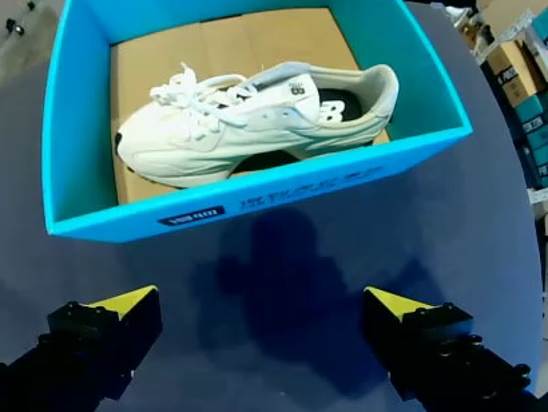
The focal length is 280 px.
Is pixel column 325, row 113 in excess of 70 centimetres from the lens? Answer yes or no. no
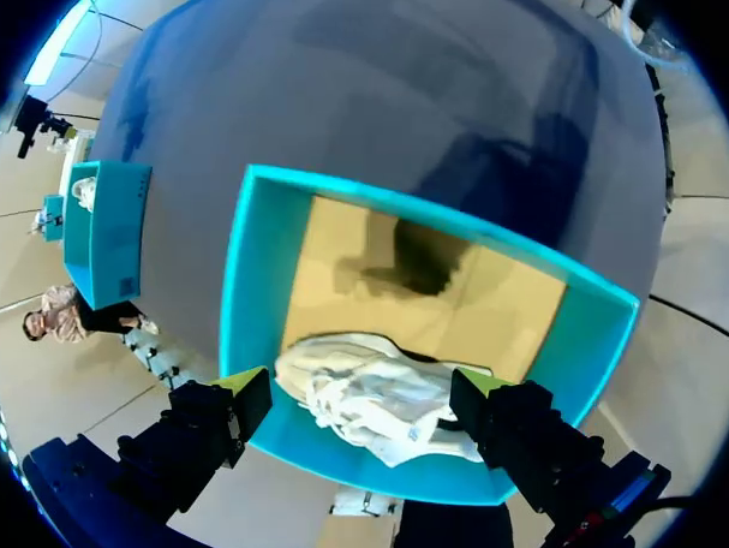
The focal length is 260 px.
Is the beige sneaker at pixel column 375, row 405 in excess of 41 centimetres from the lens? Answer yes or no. no
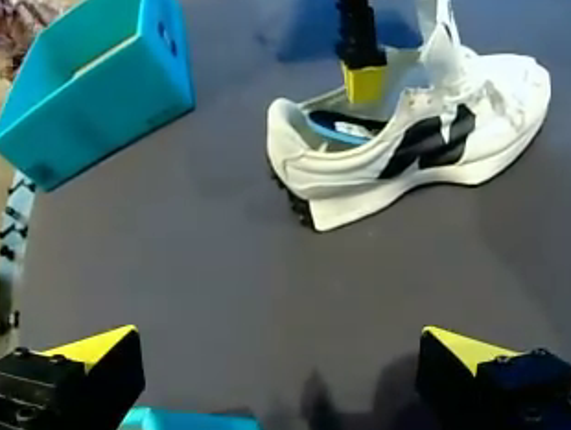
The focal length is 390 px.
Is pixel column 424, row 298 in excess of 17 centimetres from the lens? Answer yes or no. yes
